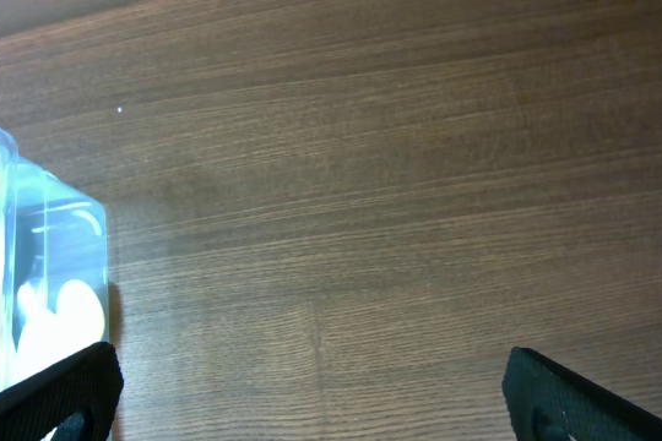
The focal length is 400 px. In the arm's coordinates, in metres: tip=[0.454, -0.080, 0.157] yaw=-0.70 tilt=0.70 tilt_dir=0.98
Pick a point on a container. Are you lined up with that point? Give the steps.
Container: at (14, 227)
Going straight down, the gripper lands at: (336, 341)
Gap right in the image: about -0.238 m
Gap up in the image: about 0.078 m
Image right, in the arm's axes = (cos(yaw), sin(yaw)) = (cos(-0.70), sin(-0.70)) = (0.765, -0.644)
Image up, in the arm's axes = (-sin(yaw), cos(yaw)) = (0.644, 0.765)
Move = gap right * image right + gap up * image up = -0.238 * (0.765, -0.644) + 0.078 * (0.644, 0.765) = (-0.132, 0.213) m
Target = tip + move = (0.454, -0.080) + (-0.132, 0.213) = (0.322, 0.133) m
Distance to move = sqrt((-0.132)^2 + 0.213^2) = 0.251 m
Lined up (within 0.02 m)? 0.251 >= 0.02, so no
